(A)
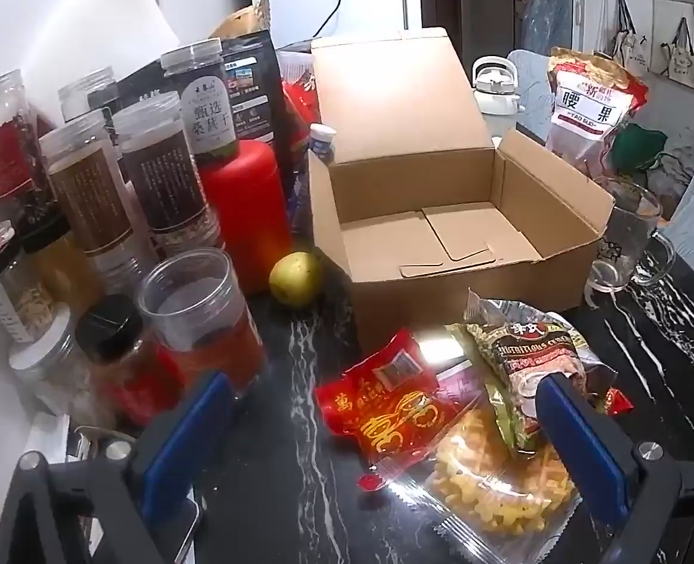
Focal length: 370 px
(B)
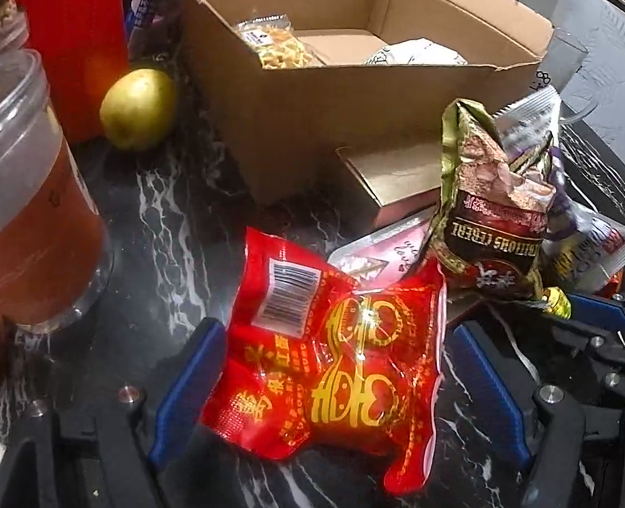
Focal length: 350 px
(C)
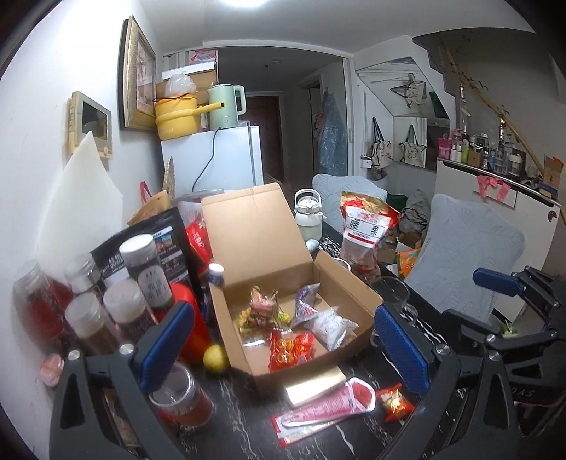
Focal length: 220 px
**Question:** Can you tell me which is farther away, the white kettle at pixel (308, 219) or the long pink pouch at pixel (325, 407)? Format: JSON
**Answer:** {"result": "white kettle"}

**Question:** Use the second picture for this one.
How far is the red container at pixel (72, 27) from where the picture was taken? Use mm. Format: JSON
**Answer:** {"result_mm": 137}

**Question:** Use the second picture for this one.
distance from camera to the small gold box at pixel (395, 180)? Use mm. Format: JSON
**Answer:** {"result_mm": 168}

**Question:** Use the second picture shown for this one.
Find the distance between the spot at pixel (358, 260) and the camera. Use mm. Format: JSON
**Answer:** {"result_mm": 164}

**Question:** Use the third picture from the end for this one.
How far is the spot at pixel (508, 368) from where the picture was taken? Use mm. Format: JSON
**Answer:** {"result_mm": 173}

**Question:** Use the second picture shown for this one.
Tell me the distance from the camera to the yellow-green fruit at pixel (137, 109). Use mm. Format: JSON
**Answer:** {"result_mm": 175}

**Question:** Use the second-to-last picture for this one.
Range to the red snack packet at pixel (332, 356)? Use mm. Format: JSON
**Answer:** {"result_mm": 128}

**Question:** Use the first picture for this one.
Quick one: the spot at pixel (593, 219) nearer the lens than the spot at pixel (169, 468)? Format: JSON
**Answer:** {"result": false}

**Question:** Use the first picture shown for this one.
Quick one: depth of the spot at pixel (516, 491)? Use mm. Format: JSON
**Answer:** {"result_mm": 152}

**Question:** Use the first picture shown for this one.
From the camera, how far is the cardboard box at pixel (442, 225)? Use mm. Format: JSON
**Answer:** {"result_mm": 462}

